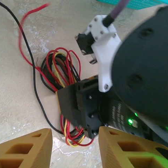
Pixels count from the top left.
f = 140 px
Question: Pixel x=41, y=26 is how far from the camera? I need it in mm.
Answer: 243 mm.

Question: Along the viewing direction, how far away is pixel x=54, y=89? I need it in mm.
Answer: 244 mm.

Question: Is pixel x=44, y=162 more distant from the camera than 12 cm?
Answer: No.

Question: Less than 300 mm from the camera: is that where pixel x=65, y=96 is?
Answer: Yes.

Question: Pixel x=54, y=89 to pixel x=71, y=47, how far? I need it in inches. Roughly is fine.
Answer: 4 in.

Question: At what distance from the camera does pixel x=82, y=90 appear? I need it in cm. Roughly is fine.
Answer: 14 cm.

